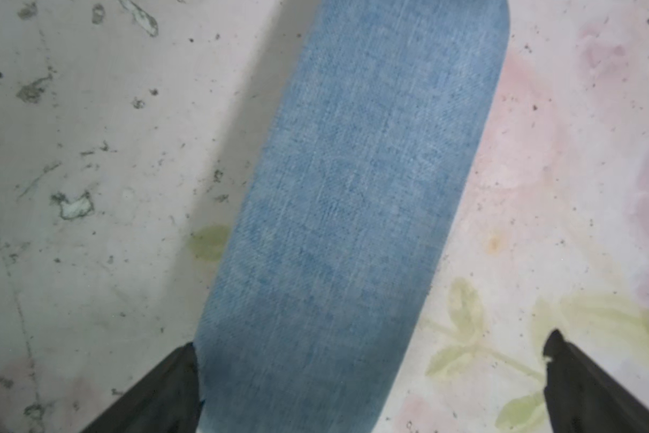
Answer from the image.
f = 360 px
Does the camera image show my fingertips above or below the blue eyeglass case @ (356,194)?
In the camera image, the fingertips are below the blue eyeglass case @ (356,194).
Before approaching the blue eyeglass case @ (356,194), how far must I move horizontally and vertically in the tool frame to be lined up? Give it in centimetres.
It's 0.5 centimetres to the left and 3.5 centimetres up.
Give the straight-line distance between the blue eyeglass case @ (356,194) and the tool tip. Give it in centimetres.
My estimate: 4.3 centimetres.
